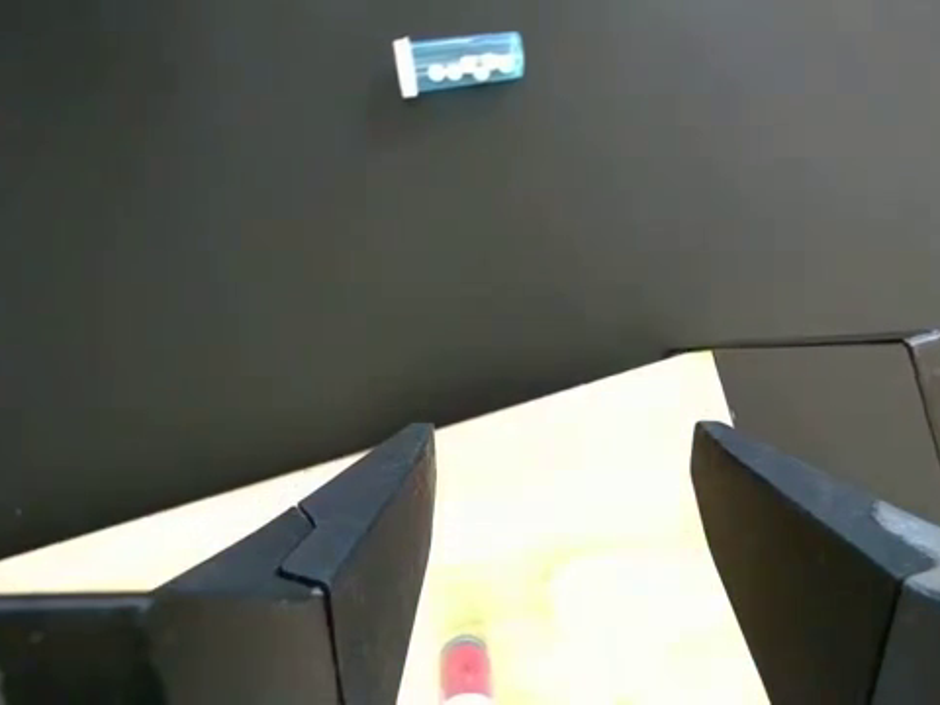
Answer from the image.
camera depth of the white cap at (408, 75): 0.309 meters
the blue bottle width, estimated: 0.023 meters
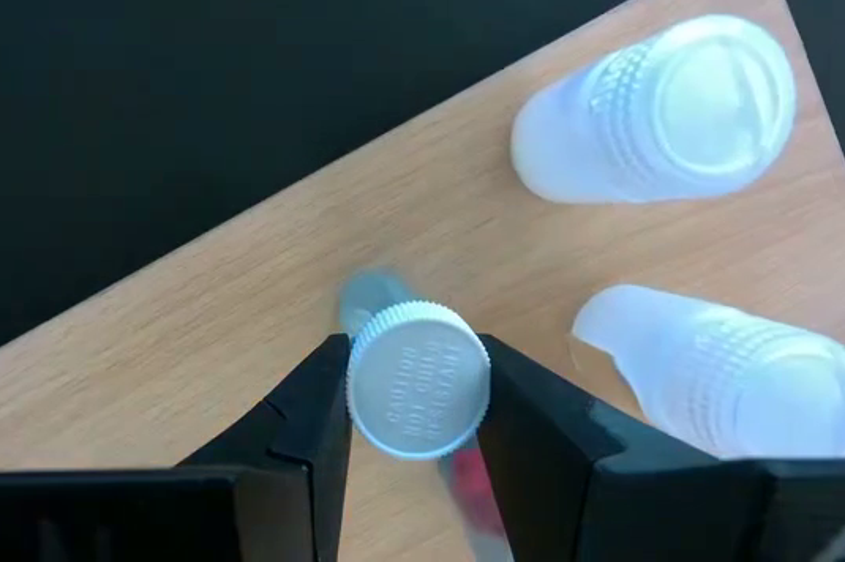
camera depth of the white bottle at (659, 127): 0.093 meters
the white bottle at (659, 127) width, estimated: 0.031 meters
